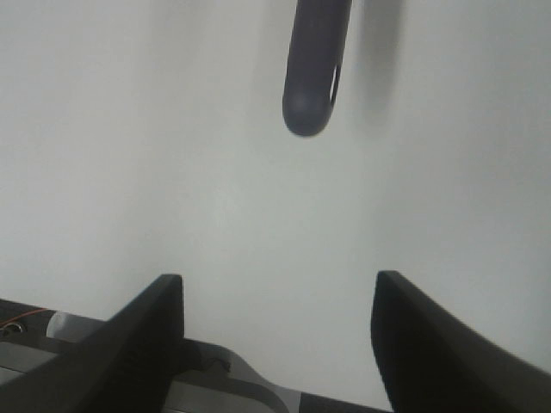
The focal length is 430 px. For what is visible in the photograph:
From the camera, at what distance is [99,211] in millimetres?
389

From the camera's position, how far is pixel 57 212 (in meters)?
0.395

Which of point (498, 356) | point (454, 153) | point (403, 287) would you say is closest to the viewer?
point (498, 356)

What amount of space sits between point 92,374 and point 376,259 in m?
0.304

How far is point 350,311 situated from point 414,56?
213 mm

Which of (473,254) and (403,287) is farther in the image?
(473,254)

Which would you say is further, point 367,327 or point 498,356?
point 367,327

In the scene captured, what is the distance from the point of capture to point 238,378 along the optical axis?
37.5 centimetres

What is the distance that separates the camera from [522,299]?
33.9cm

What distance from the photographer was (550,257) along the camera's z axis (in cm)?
33.4

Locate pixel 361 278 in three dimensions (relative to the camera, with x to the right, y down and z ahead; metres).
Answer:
(0.071, 0.072, 0.356)

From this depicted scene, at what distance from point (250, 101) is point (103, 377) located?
1.021 ft

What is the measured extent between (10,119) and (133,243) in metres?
0.163

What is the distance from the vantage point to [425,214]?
346 millimetres

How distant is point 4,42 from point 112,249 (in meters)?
0.213

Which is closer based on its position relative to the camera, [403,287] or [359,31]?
[403,287]

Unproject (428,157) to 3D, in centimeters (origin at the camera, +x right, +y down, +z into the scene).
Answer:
(12.1, -2.8, 34.4)

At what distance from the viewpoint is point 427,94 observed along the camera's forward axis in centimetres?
34.3

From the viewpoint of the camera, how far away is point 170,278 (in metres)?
0.115

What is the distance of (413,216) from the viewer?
13.69 inches

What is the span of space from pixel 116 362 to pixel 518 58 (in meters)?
0.357

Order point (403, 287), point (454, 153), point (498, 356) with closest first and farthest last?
point (498, 356) → point (403, 287) → point (454, 153)

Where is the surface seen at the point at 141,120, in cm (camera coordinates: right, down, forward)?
(-11.8, -6.2, 37.9)
